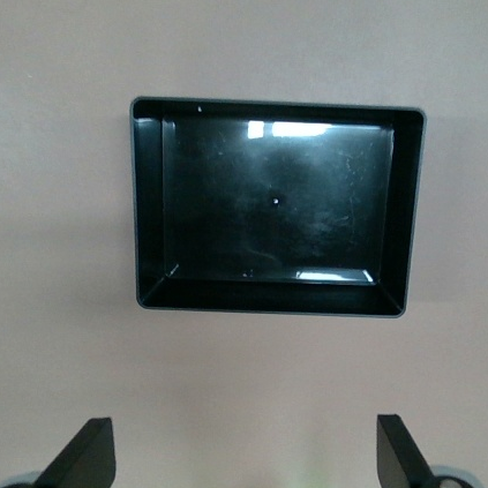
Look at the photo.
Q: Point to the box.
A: (407, 212)
